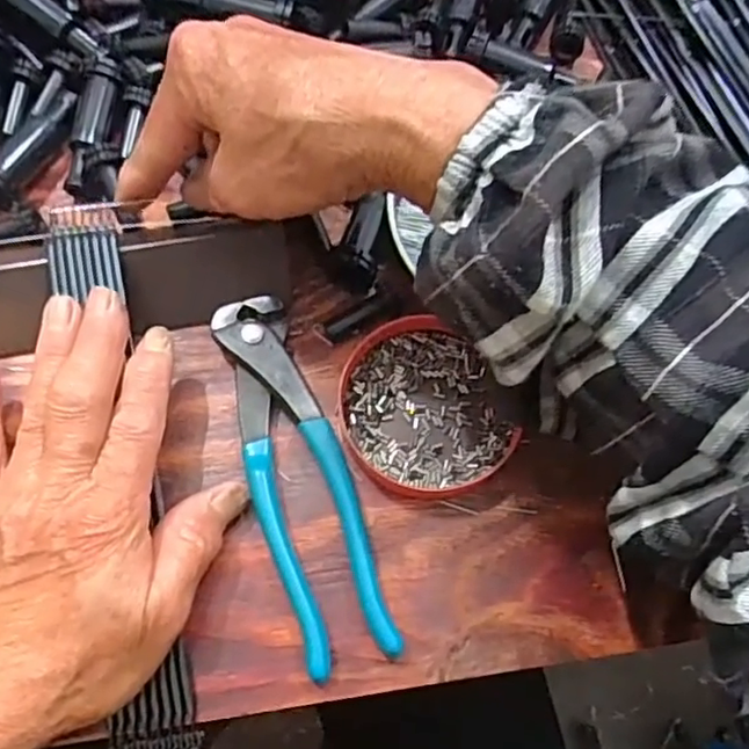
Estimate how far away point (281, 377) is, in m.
0.296
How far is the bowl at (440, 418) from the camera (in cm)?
31.5
